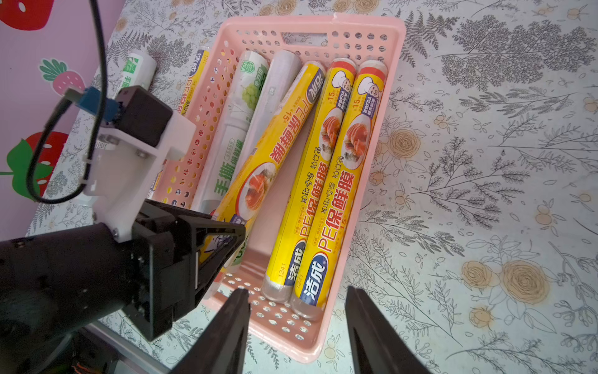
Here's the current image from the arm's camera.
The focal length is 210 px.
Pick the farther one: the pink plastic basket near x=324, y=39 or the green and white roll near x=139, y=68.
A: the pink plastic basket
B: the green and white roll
B
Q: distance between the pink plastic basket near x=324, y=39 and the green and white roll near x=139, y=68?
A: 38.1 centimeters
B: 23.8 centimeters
A
